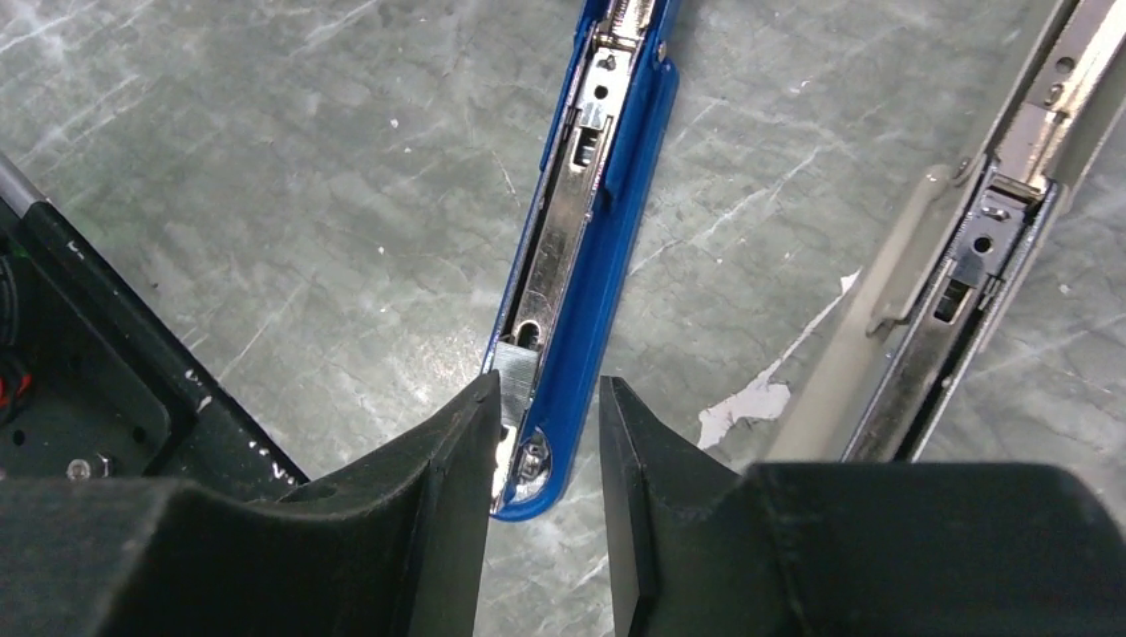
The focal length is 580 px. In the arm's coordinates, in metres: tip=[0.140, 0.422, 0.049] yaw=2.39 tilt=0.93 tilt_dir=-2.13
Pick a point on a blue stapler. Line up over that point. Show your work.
Blue stapler: at (549, 337)
Spot straight below the gripper: (579, 380)
Error right in the picture ~ -0.004 m
Error up in the picture ~ 0.013 m
Picture right, in the arm's axes = (cos(yaw), sin(yaw)) = (cos(2.39), sin(2.39)) = (-0.731, 0.683)
Picture up, in the arm's axes = (-sin(yaw), cos(yaw)) = (-0.683, -0.731)
Move = error right * picture right + error up * picture up = -0.004 * (-0.731, 0.683) + 0.013 * (-0.683, -0.731) = (-0.006, -0.012) m
New position = tip + move = (0.140, 0.422) + (-0.006, -0.012) = (0.134, 0.410) m
Length of the move = sqrt((-0.006)**2 + (-0.012)**2) = 0.013 m
Lined up before the move (within 0.02 m)? 0.013 < 0.02, so yes
